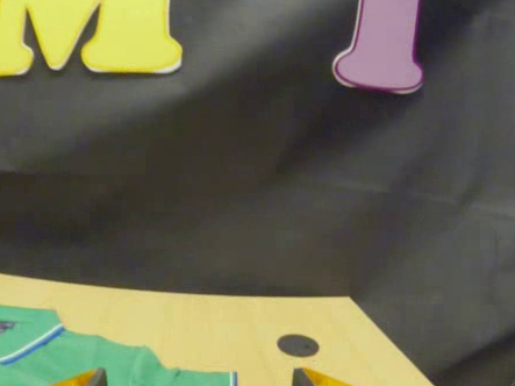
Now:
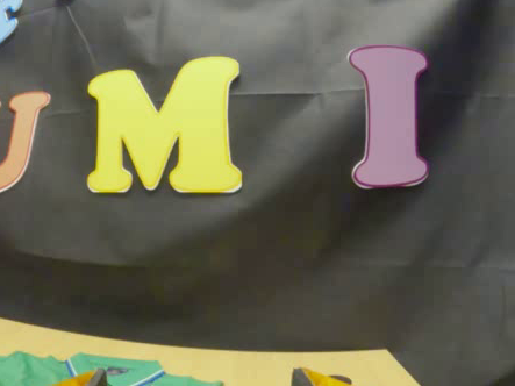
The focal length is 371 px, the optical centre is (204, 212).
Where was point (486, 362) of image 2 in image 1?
[467, 321]
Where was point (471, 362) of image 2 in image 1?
[452, 322]
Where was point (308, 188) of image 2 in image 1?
[271, 77]
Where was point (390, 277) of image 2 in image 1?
[363, 206]
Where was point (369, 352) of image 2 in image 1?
[329, 301]
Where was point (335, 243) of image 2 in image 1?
[298, 154]
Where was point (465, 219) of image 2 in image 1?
[461, 146]
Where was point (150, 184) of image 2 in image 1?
[56, 62]
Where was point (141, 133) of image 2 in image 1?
[52, 0]
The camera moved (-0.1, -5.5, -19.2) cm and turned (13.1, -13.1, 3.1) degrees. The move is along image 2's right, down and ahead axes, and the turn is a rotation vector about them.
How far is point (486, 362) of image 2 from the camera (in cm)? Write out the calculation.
Match in image 1: (467, 321)
Lens distortion: too large to triangulate
Depth ~ 50.3 cm
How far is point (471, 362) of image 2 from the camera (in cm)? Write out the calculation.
Match in image 1: (452, 322)
Lens distortion: too large to triangulate
Depth ~ 52.4 cm
